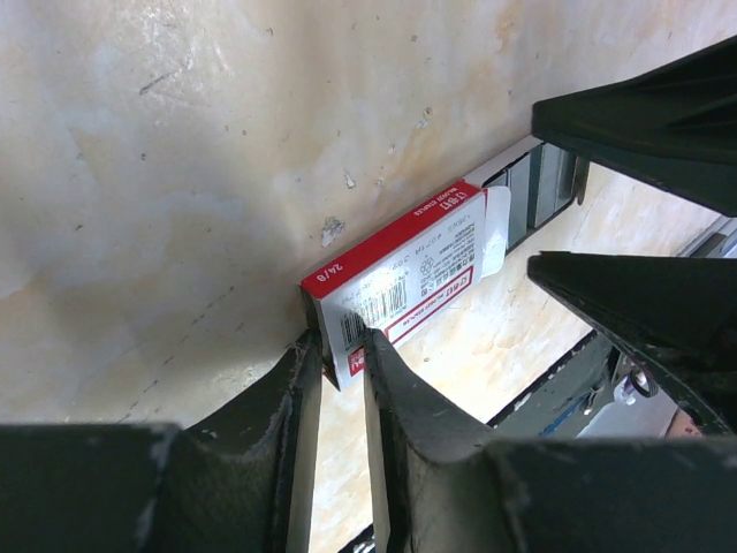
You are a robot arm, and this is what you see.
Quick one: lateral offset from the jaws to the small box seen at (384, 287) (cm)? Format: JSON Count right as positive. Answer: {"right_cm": 1.3}
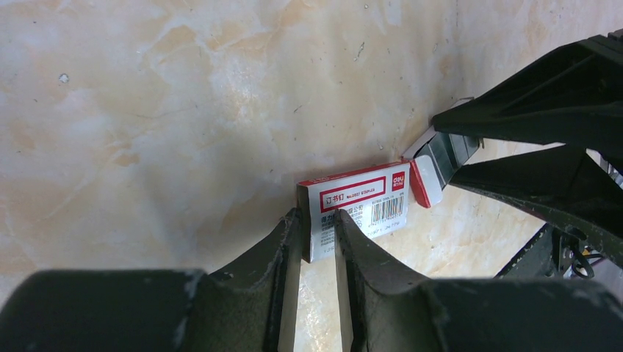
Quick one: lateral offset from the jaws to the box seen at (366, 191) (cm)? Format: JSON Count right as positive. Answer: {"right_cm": 2.5}
